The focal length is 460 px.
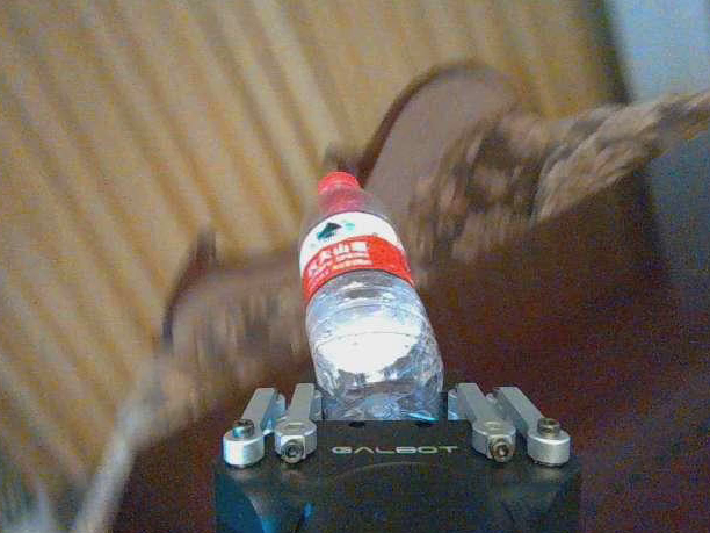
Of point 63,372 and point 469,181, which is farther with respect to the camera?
point 63,372

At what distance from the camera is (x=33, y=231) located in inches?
67.12

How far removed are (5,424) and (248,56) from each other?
5.703ft

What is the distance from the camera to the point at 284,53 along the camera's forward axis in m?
1.755

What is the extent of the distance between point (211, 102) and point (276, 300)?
0.894 m

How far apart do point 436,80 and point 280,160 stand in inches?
27.76

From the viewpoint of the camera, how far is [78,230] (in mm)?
1741

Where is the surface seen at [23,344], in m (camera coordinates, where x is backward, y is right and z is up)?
(-1.774, -1.298, -0.305)

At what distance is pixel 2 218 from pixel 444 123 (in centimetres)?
161.5

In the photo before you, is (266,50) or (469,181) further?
(266,50)

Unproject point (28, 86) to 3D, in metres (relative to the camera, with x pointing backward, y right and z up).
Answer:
(-1.603, -1.144, 0.630)

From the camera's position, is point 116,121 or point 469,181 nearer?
point 469,181

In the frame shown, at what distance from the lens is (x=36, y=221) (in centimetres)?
170.1

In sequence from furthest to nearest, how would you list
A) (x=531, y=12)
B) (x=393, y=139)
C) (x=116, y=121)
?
1. (x=531, y=12)
2. (x=116, y=121)
3. (x=393, y=139)

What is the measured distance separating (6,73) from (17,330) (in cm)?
93.3

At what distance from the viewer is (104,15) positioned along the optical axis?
1.607 metres

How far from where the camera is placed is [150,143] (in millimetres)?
1735

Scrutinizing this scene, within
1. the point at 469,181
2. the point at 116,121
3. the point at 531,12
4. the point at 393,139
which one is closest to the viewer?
the point at 469,181

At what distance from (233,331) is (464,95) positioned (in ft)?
3.278

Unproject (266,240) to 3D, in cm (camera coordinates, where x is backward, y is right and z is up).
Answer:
(-191.1, -37.0, 10.7)

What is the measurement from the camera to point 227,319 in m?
1.343

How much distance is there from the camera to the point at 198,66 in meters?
1.709

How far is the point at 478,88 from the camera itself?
1.435m
